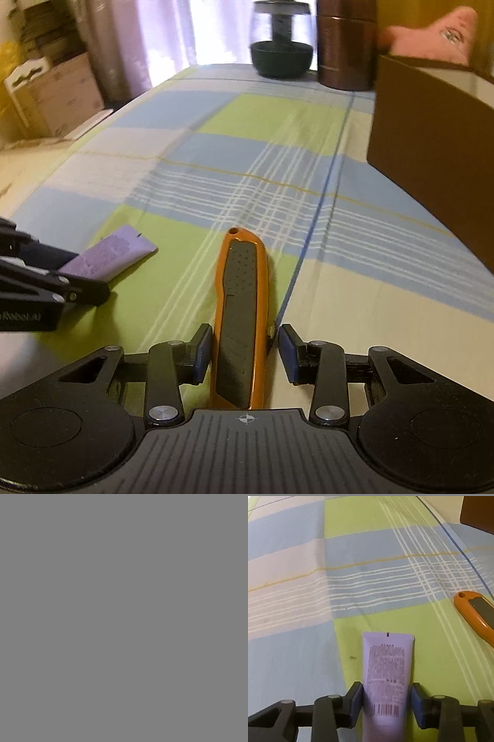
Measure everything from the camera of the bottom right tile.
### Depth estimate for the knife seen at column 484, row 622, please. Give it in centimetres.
18

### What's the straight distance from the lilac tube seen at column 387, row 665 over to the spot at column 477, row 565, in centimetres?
18

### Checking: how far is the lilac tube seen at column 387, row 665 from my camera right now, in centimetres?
15

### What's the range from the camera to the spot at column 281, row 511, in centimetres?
37

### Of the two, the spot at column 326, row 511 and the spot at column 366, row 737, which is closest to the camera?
spot at column 366, row 737

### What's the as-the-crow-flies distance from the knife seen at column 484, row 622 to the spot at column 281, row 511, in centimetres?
40

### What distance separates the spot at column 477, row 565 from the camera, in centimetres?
24

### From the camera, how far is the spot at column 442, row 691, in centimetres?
16

